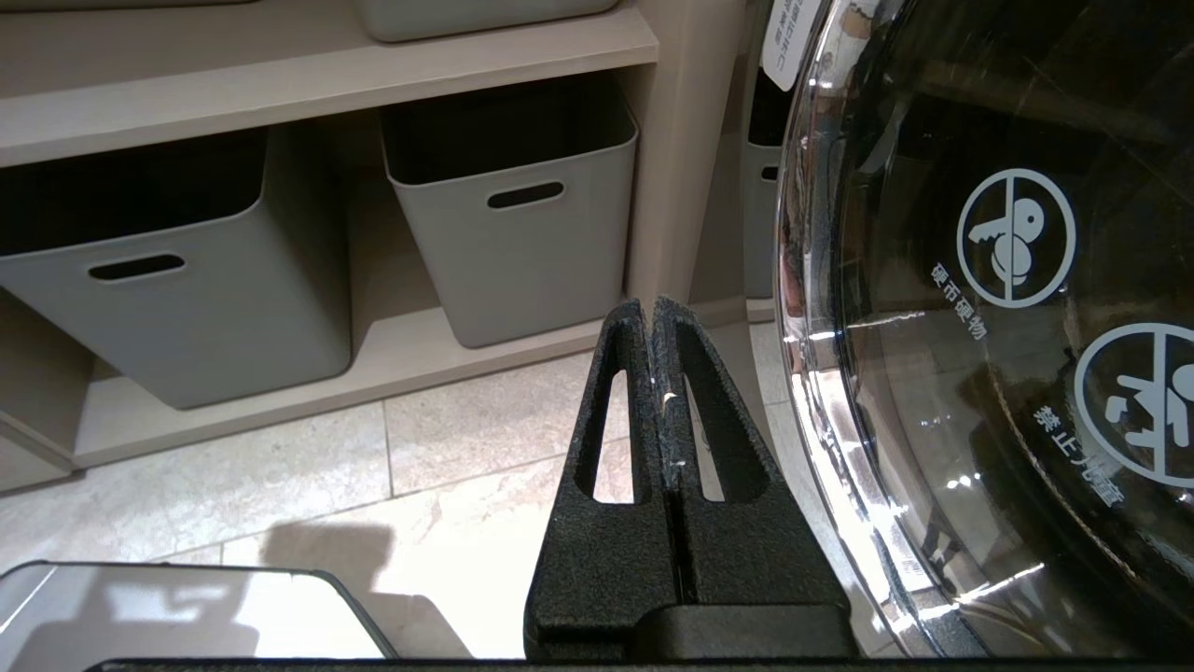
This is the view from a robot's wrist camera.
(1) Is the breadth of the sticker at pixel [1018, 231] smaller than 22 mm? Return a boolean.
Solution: false
